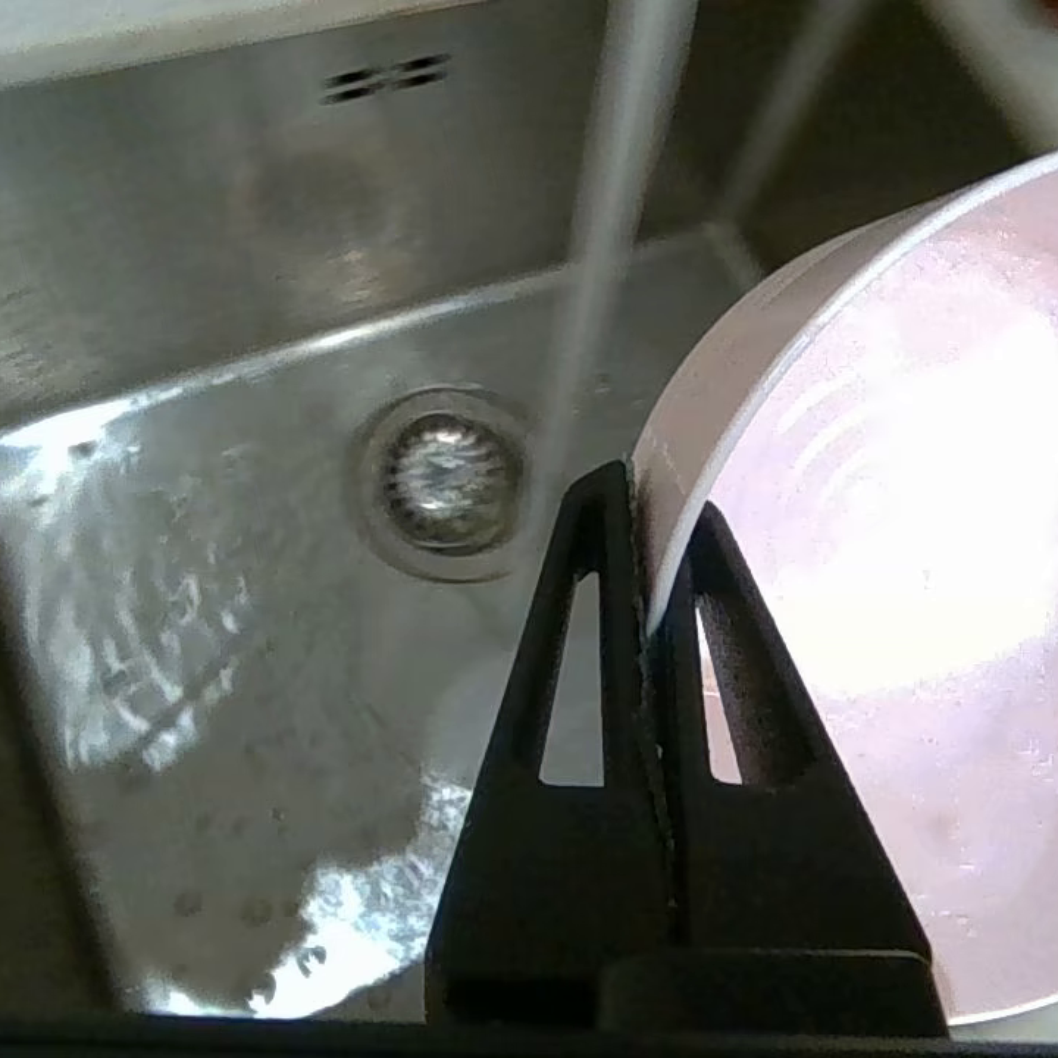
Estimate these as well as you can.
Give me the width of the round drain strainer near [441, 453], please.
9.2 cm wide.
